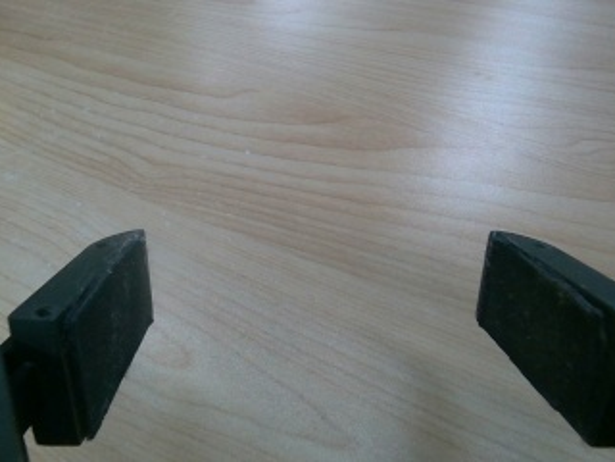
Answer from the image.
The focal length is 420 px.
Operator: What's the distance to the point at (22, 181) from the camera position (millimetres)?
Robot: 187 mm
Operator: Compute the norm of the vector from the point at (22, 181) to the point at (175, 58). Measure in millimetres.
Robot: 116 mm
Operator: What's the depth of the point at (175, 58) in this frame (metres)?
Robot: 0.249 m
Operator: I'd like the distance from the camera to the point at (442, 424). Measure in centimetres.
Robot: 12.1 cm
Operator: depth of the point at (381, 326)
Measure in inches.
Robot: 5.5 in
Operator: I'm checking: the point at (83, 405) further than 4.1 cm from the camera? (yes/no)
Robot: Yes
